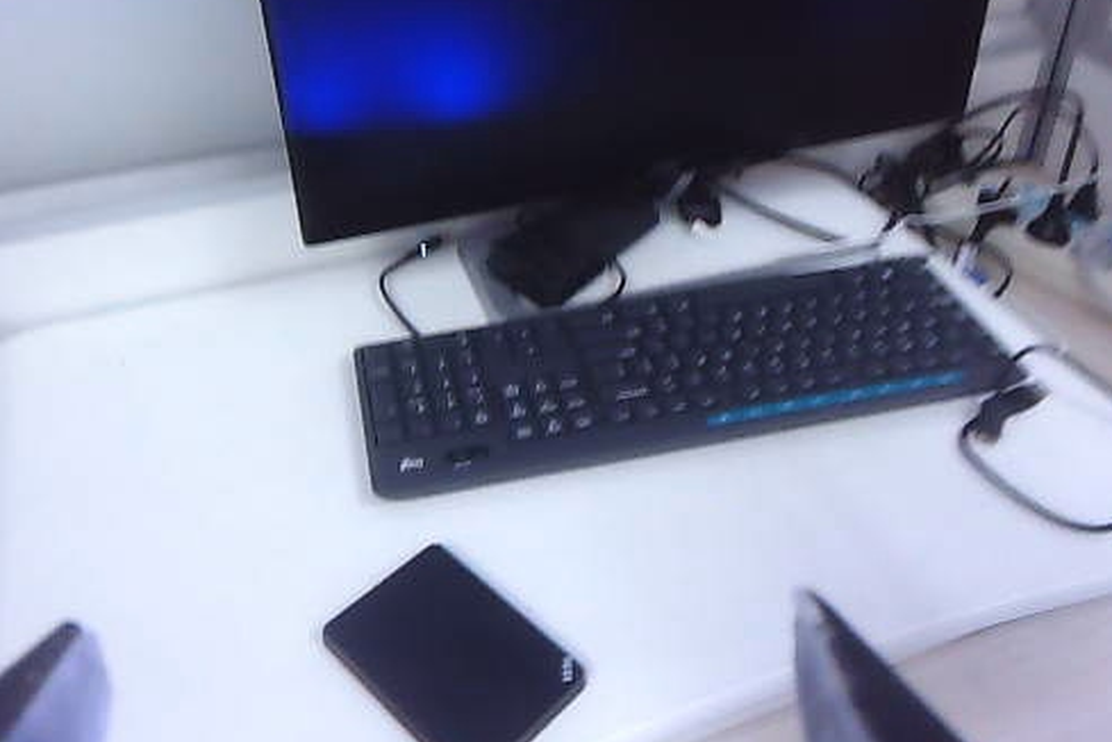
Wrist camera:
<question>which one is more distant the portable hard drive located at (467, 674) or the black keyboard located at (665, 369)</question>
<answer>The black keyboard</answer>
<question>How far away from the viewer does the white platform located at (164, 483) sit? Roughly is fine.</question>
<answer>64 cm</answer>
<question>What's the real length of the black keyboard located at (665, 369), longest dimension? Roughly is fine.</question>
<answer>43 cm</answer>
